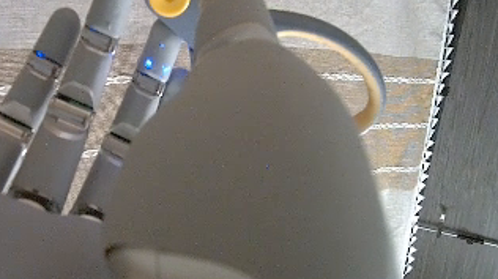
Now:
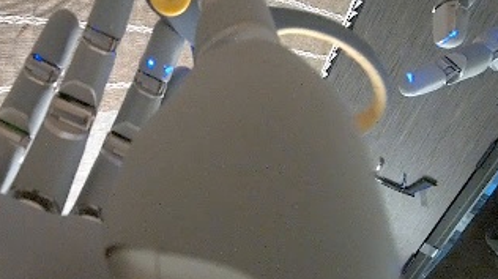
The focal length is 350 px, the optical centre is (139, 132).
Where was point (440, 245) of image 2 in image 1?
out of view
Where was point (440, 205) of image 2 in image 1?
out of view
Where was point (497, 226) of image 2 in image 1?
out of view
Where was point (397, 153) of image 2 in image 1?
out of view
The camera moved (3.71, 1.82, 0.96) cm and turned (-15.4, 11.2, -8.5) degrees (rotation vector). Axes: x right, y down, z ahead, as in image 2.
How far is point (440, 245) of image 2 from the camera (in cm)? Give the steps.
In image 1: out of view, so can't triangulate
Depth ≈ 172.9 cm
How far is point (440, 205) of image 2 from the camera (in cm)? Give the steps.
In image 1: out of view, so can't triangulate
Depth ≈ 173.6 cm
